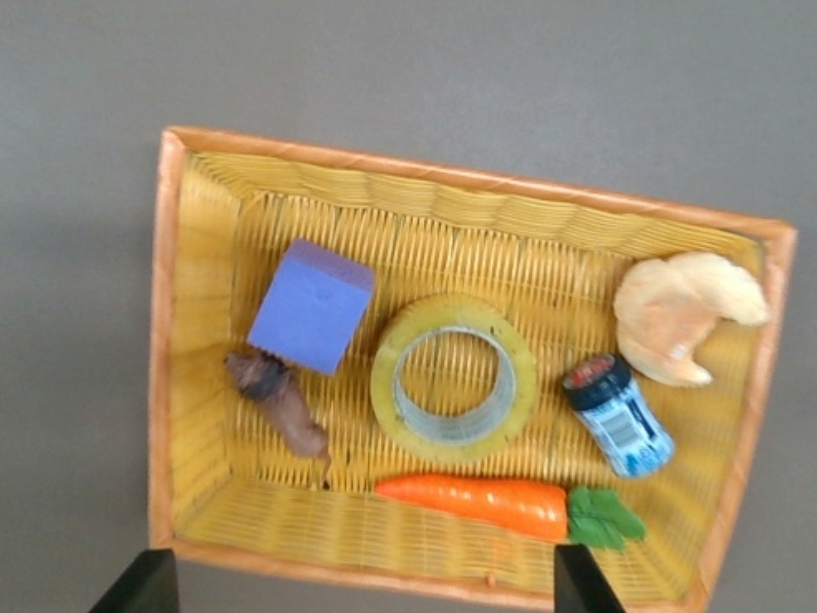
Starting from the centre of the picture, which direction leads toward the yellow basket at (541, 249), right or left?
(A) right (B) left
(A) right
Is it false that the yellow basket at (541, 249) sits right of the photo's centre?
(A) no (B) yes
(A) no
